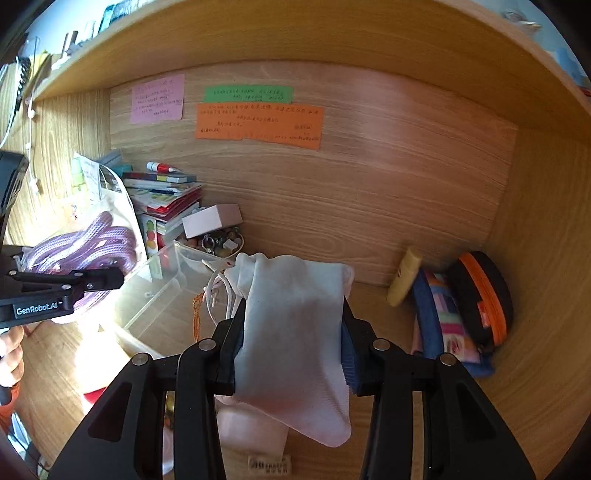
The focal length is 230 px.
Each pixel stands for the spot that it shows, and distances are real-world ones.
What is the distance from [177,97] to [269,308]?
0.394 m

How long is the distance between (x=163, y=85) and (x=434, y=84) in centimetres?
43.8

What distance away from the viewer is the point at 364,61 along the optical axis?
0.698 ft

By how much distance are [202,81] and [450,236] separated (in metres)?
0.466

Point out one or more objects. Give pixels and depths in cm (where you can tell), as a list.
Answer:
- white drawstring pouch [296,325]: 9.3 cm
- small white box [212,220]: 31.5 cm
- round black-and-orange case [484,295]: 20.0 cm
- yellow tube [405,277]: 30.0 cm
- clear plastic box [155,288]

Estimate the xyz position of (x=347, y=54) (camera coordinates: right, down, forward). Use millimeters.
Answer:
(71, -247, 210)

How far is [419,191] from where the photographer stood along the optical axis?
28.4 centimetres

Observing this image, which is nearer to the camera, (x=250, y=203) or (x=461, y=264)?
(x=461, y=264)

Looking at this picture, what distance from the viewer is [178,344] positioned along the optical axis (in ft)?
0.811

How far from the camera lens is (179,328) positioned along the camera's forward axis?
0.268 metres

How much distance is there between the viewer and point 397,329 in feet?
0.986

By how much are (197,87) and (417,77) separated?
1.087ft

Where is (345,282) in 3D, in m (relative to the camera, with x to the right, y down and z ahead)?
(0.028, 0.019, 0.116)

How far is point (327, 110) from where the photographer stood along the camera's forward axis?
26.5cm

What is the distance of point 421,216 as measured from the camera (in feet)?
0.986

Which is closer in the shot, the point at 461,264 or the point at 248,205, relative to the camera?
the point at 461,264

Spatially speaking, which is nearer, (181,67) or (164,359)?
(164,359)

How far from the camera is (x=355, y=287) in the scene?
378 millimetres
